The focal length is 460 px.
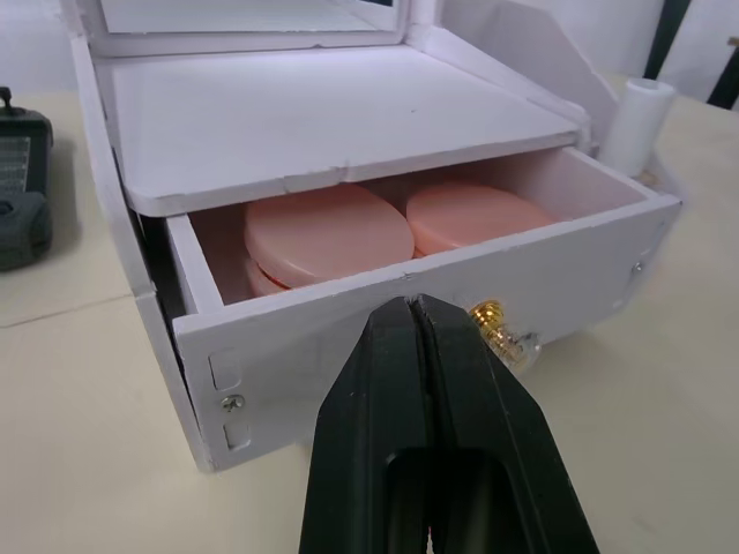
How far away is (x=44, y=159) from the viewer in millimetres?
339

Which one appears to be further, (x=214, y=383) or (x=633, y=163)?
(x=633, y=163)

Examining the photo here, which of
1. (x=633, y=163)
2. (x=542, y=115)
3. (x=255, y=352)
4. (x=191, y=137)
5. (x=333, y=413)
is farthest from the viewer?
(x=633, y=163)

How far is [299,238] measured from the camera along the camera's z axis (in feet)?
0.432

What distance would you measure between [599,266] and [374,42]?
0.177m

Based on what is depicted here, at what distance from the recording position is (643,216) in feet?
0.420

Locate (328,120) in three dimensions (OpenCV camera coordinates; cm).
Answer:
(-1.4, -5.1, 15.3)

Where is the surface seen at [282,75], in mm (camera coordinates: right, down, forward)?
(-38, -85, 196)

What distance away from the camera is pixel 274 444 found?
4.47 inches

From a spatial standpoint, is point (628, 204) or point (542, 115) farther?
point (542, 115)

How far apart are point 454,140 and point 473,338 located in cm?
8.5

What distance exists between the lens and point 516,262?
0.375ft

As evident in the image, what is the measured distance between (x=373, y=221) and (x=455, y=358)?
7.7cm

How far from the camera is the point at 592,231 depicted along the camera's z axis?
121 mm

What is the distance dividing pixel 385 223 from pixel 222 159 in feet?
0.166

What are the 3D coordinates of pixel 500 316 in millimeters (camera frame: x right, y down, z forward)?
(34, 12, 121)

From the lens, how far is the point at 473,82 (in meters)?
0.213

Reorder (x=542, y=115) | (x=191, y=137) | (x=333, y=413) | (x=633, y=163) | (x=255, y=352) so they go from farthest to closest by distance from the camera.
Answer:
(x=633, y=163), (x=542, y=115), (x=191, y=137), (x=255, y=352), (x=333, y=413)

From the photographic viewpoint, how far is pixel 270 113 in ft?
0.512

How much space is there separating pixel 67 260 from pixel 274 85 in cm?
19.2

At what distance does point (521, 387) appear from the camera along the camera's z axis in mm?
67

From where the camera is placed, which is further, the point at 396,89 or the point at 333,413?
the point at 396,89

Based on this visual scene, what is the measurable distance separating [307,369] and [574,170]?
124mm
